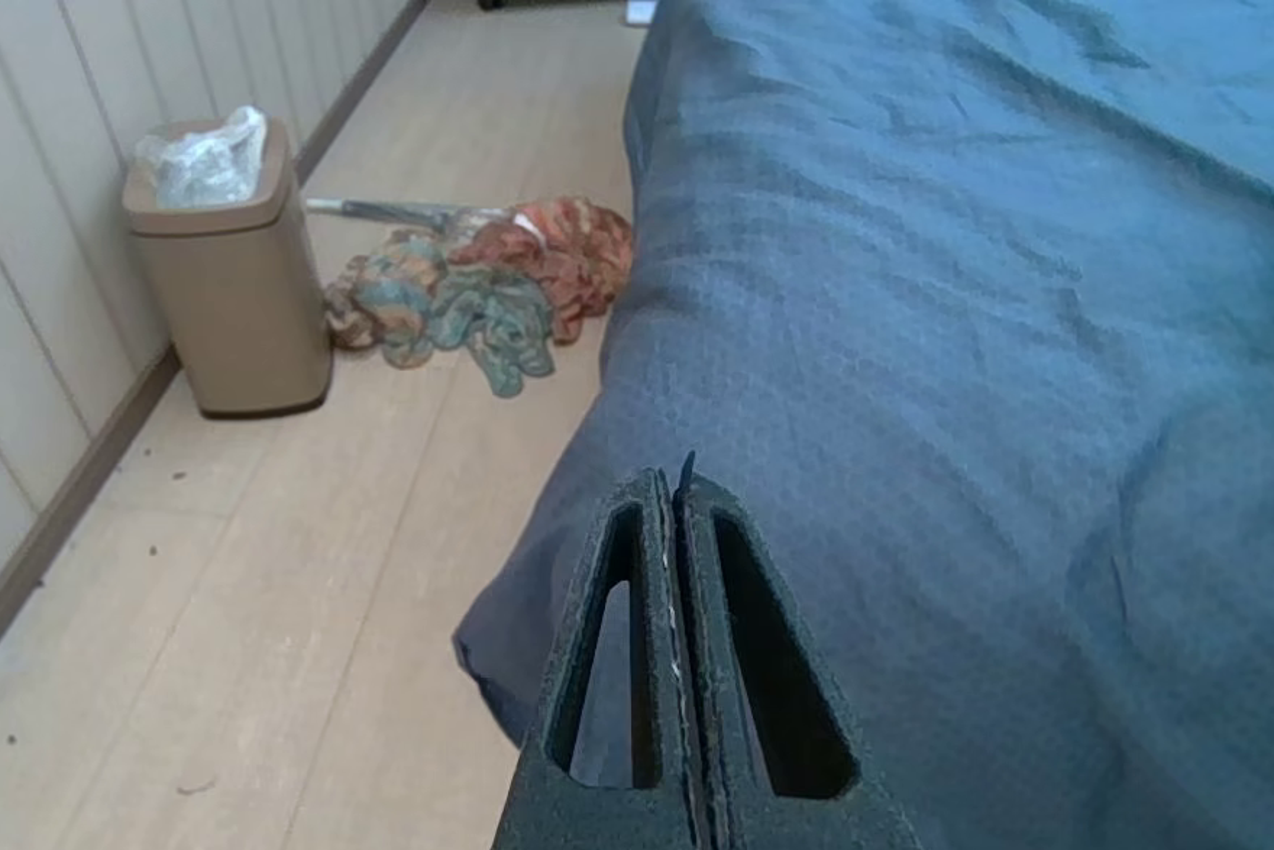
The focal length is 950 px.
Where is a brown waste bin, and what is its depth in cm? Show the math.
Position in the image: (228, 255)
Endpoints: (156, 294), (311, 260)
Size in the image = √((311 − 156)² + (294 − 260)²) = 159 px
Real size ≈ 19.0 cm
Distance from the camera = focal length × real size ÷ size in the image = 950 × 19.0 ÷ 159 = 113.5 cm
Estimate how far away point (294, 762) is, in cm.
97.5
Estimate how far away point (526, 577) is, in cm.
45.8
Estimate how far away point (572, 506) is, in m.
0.425
